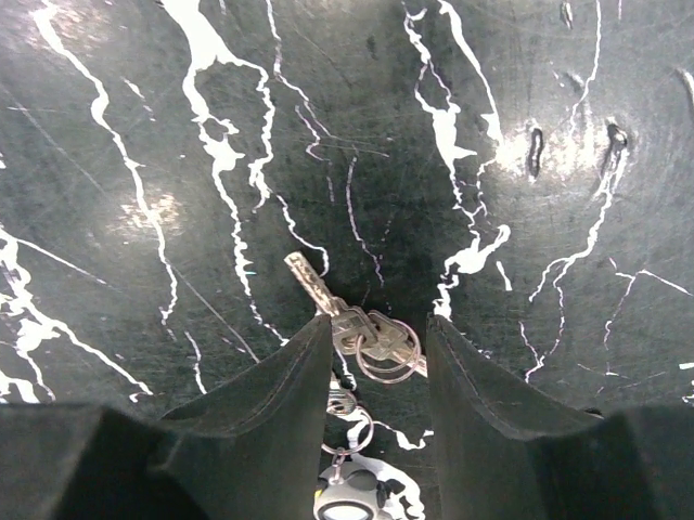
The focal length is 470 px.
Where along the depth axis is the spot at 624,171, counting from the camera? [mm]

126mm.

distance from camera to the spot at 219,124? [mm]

137mm.

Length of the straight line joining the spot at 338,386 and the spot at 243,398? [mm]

94mm.

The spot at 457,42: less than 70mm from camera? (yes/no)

No.

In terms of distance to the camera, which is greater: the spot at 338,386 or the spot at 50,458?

The spot at 338,386.

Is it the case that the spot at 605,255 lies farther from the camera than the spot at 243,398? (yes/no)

Yes.

